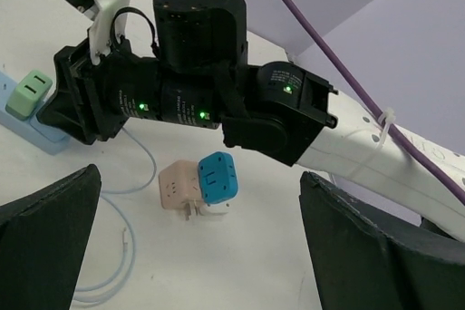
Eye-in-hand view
<question>I'm curious how wide the green plug is.</question>
<answer>1.1 inches</answer>
<question>I need the length of the green plug.</question>
<answer>2.3 inches</answer>
<question>please estimate depth for the blue block seen at (x=217, y=176)</question>
<answer>18.8 inches</answer>
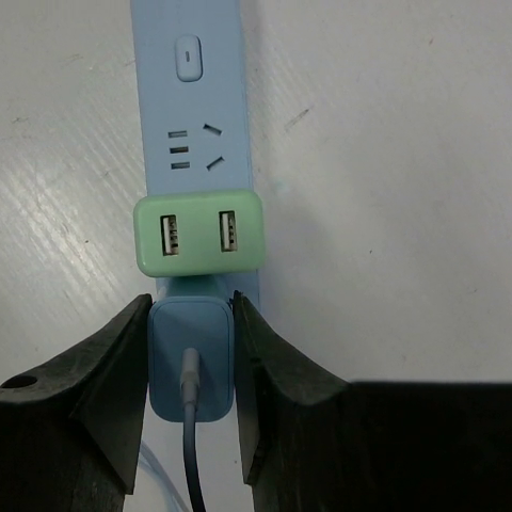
<question>I'm curious how wide the plug seen at (x=200, y=234) is.</question>
<answer>1.0 inches</answer>
<question>I need the length of the plug seen at (x=200, y=234).</question>
<answer>1.5 inches</answer>
<question>please estimate depth for the plug seen at (x=200, y=234)</question>
<answer>5.0 inches</answer>
